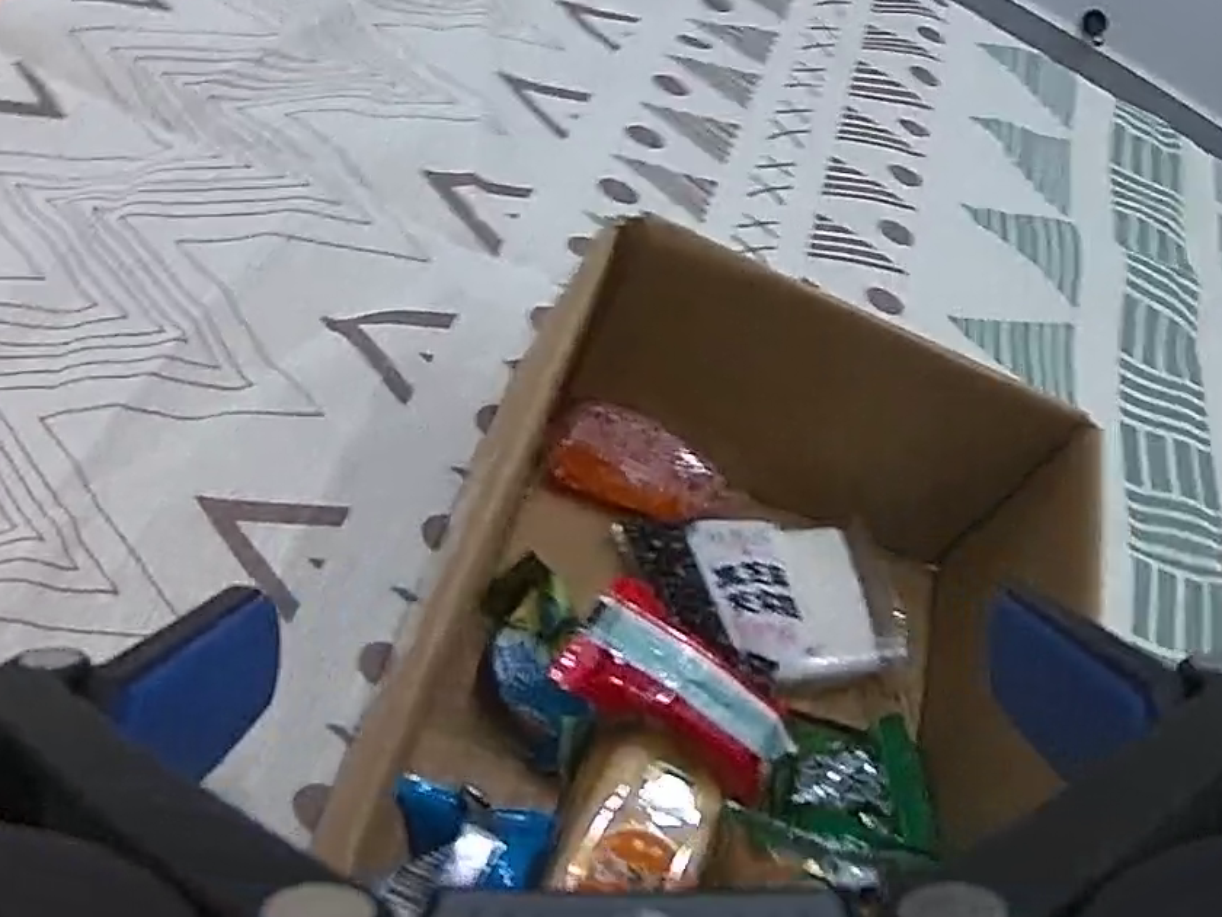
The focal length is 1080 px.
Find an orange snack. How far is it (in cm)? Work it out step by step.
Position in the image: (635, 457)
Edge pixels: (628, 513), (662, 425)
Span in the image = sqrt((662 - 628)**2 + (513 - 425)**2) = 94 px
Actual span ~ 2.9 cm
Distance from the camera = focal length * actual span / span in the image = 1080 * 2.9 / 94 = 33.3 cm
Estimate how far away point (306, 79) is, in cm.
42.7
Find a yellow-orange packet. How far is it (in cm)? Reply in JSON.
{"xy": [635, 831], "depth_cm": 25.1}
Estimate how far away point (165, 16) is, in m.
0.427
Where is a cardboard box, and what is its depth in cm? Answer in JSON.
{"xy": [803, 334], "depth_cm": 29.9}
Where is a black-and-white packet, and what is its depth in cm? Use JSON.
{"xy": [773, 585], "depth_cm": 30.0}
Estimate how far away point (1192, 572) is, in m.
0.416
